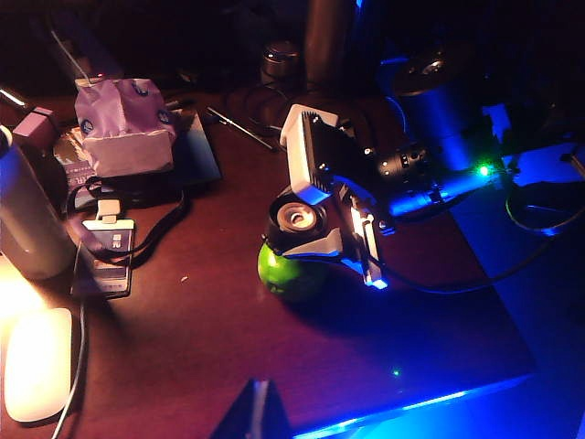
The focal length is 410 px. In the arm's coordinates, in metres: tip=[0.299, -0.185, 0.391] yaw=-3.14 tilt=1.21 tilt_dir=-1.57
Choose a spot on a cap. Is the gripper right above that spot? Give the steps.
Cap: pixel (294, 219)
Going straight down, the gripper lands: below the picture
Error right in the picture ≈ 0.007 m
Error up in the picture ≈ 0.241 m
Picture right, in the arm's axes = (cos(yaw), sin(yaw)) = (cos(-3.14), sin(-3.14)) = (-1.000, -0.002)
Picture up, in the arm's axes = (-sin(yaw), cos(yaw)) = (0.002, -1.000)
Move = error right · picture right + error up · picture up = 0.007 · (-1.000, -0.002) + 0.241 · (0.002, -1.000) = (-0.007, -0.241) m
Goal = tip + move = (0.299, -0.185) + (-0.007, -0.241) = (0.292, -0.426) m
Distance to move = √((-0.007)² + (-0.241)²) = 0.241 m
Lined up (within 0.02 m)? 0.241 ≥ 0.02, so no
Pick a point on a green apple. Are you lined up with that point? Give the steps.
Green apple: pixel (285, 273)
Going straight down, the gripper lands: below the picture
Error right in the picture ≈ -0.001 m
Error up in the picture ≈ 0.211 m
Picture right, in the arm's axes = (cos(yaw), sin(yaw)) = (cos(-3.14), sin(-3.14)) = (-1.000, -0.002)
Picture up, in the arm's axes = (-sin(yaw), cos(yaw)) = (0.002, -1.000)
Move = error right · picture right + error up · picture up = -0.001 · (-1.000, -0.002) + 0.211 · (0.002, -1.000) = (0.001, -0.211) m
Goal = tip + move = (0.299, -0.185) + (0.001, -0.211) = (0.300, -0.396) m
Distance to move = √(0.001² + (-0.211)²) = 0.211 m
Lined up (within 0.02 m)? 0.211 ≥ 0.02, so no
